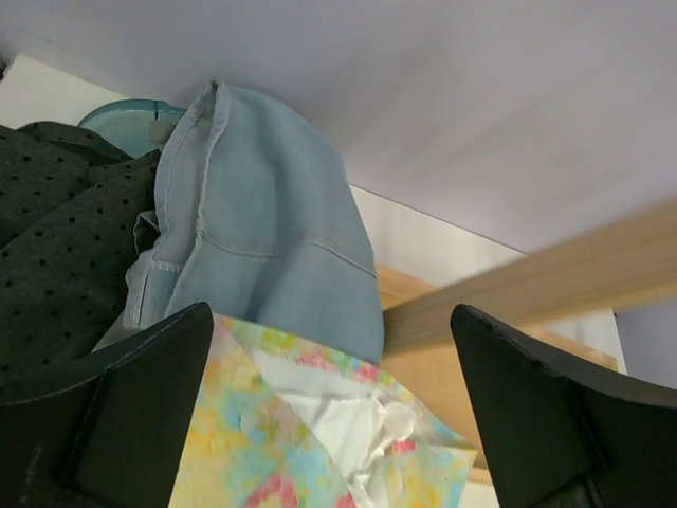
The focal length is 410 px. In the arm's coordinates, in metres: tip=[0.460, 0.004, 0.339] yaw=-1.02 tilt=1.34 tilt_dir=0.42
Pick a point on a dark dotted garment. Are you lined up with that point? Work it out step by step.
Dark dotted garment: pixel (61, 279)
Spot straight below the gripper: (220, 373)
Error right in the image ≈ -0.109 m
Error up in the image ≈ 0.060 m
Image right, in the arm's axes = (cos(yaw), sin(yaw)) = (cos(-1.02), sin(-1.02)) = (0.523, -0.852)
Image up, in the arm's axes = (-sin(yaw), cos(yaw)) = (0.852, 0.523)
Move = error right × image right + error up × image up = -0.109 × (0.523, -0.852) + 0.060 × (0.852, 0.523) = (-0.006, 0.124) m
New position = tip + move = (0.460, 0.004) + (-0.006, 0.124) = (0.454, 0.128) m
Distance to move = √((-0.006)² + 0.124²) = 0.124 m
Lined up (within 0.02 m)? 0.124 ≥ 0.02, so no
